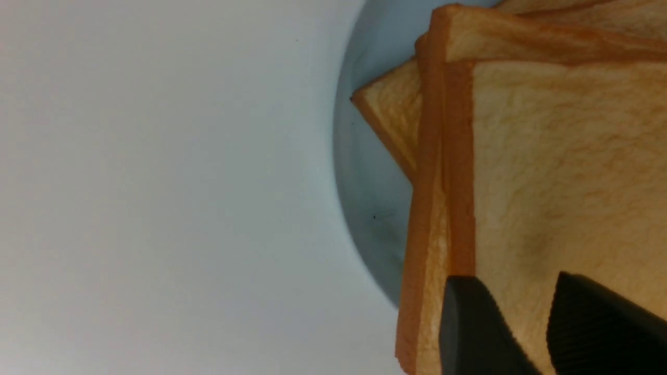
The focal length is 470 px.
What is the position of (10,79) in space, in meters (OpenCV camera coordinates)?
(-0.108, -0.038, 0.156)

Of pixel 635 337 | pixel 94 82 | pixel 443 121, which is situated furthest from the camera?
pixel 94 82

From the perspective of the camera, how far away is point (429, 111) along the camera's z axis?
0.146 metres

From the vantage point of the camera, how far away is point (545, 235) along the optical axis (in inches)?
5.85

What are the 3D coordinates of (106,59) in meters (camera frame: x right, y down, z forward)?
(-0.079, -0.046, 0.162)

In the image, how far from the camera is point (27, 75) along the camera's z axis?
15.7cm

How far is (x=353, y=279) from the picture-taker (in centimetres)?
19.9

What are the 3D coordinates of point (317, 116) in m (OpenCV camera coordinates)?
(-0.007, -0.030, 0.184)

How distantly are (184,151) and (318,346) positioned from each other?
97mm

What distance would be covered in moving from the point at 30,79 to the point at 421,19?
0.138 meters

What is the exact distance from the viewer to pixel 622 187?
151 millimetres

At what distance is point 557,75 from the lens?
13.9 centimetres

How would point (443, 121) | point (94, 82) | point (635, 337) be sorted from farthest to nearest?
1. point (94, 82)
2. point (443, 121)
3. point (635, 337)

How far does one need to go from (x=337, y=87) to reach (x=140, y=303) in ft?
0.364

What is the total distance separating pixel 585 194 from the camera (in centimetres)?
14.9

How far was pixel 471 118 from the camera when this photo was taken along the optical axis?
13.7 cm

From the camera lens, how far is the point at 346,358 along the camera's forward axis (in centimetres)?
20.4

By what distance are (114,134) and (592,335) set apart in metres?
0.156

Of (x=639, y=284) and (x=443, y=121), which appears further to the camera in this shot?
(x=639, y=284)

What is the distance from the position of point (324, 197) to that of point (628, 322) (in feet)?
0.383

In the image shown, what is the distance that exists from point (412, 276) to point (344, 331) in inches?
2.44

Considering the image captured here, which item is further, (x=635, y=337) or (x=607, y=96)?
(x=607, y=96)
